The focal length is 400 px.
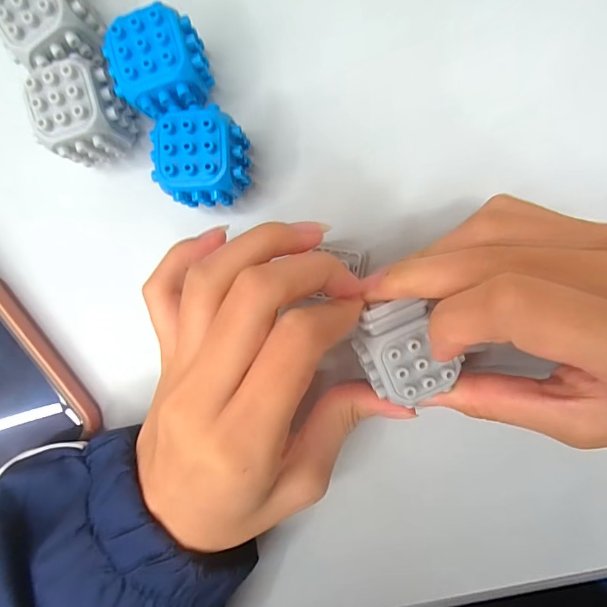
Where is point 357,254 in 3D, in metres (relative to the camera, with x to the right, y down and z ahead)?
(0.024, -0.022, 0.177)

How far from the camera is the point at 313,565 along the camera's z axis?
7.90 inches

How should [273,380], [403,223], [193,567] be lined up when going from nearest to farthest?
[273,380] < [193,567] < [403,223]

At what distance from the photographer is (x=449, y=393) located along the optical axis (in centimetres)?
16.0

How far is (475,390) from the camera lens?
6.15 inches

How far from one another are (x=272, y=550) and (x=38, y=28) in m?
0.252

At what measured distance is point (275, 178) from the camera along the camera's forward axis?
185 mm

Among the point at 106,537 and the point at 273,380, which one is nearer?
the point at 273,380

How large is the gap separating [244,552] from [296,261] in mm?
121

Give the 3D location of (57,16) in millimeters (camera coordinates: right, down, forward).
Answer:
(-97, -113, 153)

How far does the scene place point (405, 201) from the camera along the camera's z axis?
0.180 metres

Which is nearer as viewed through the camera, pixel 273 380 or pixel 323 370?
pixel 273 380

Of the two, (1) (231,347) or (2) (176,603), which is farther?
(2) (176,603)

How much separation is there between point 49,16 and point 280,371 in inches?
6.57

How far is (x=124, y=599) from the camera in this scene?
153mm

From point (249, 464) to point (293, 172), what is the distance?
0.126m

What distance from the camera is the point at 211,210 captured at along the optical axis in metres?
0.188

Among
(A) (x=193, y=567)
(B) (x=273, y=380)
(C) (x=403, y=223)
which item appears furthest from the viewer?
(C) (x=403, y=223)

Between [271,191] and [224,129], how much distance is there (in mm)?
40

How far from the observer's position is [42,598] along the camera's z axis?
6.25 inches

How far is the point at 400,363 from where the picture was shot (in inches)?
5.96

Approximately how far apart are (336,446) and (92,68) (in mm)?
182

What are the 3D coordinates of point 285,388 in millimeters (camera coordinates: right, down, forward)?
(-5, 26, 122)
